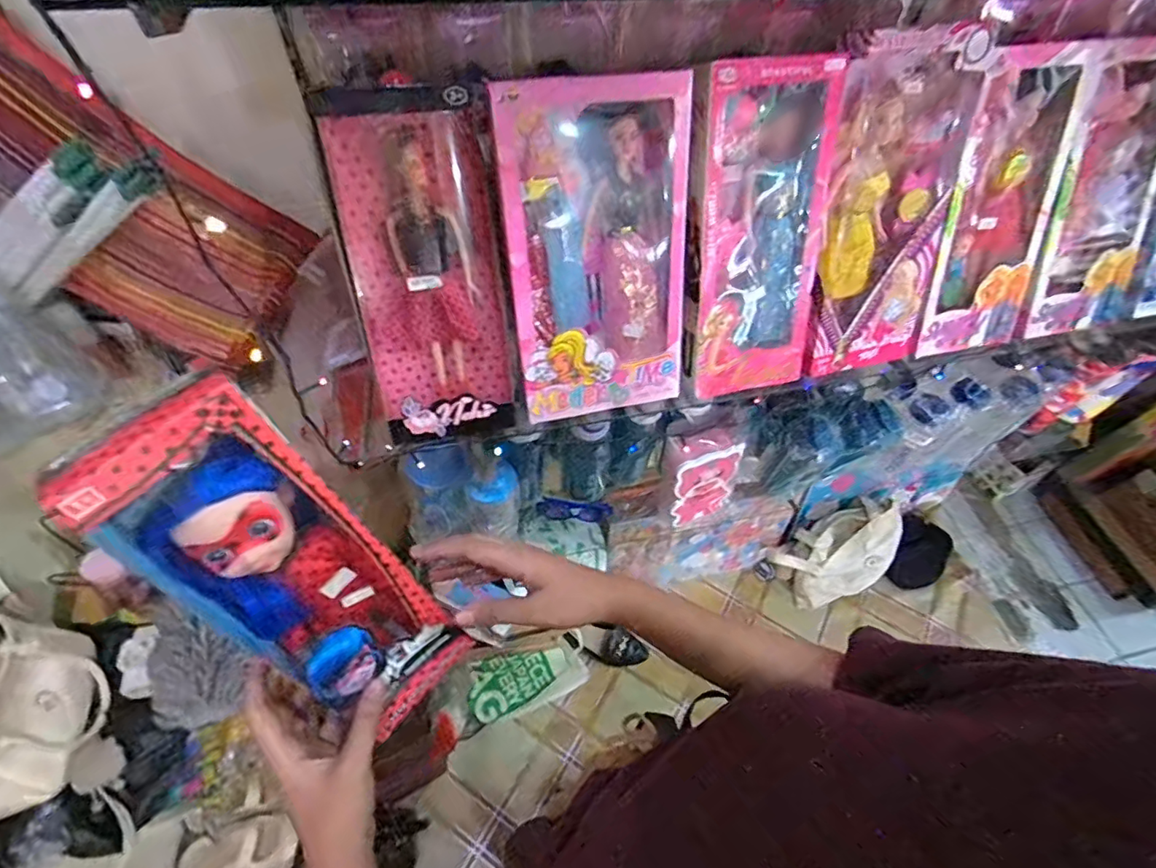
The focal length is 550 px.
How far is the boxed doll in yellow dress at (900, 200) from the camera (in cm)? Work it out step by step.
Edges: (928, 28), (833, 374)
Actual size ≈ 38.6 cm
Apparent size = sqrt((928 - 833)^2 + (374 - 28)^2) = 359 px
Distance = focal length * actual size / apparent size = 550 * 38.6 / 359 = 59.1 cm
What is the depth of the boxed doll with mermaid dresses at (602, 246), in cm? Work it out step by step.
Edges: (589, 76), (622, 408)
Actual size ≈ 33.2 cm
Apparent size = sqrt((622 - 589)^2 + (408 - 76)^2) = 334 px
Distance = focal length * actual size / apparent size = 550 * 33.2 / 334 = 54.7 cm
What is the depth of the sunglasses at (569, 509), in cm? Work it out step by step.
Edges: (535, 506), (611, 514)
Actual size ≈ 13.9 cm
Apparent size = sqrt((611 - 535)^2 + (514 - 506)^2) = 76 px
Distance = focal length * actual size / apparent size = 550 * 13.9 / 76 = 100.6 cm
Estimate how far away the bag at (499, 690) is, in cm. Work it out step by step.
Edges: (429, 717), (584, 645)
Actual size ≈ 40.4 cm
Apparent size = sqrt((584 - 429)^2 + (717 - 645)^2) = 171 px
Distance = focal length * actual size / apparent size = 550 * 40.4 / 171 = 129.9 cm
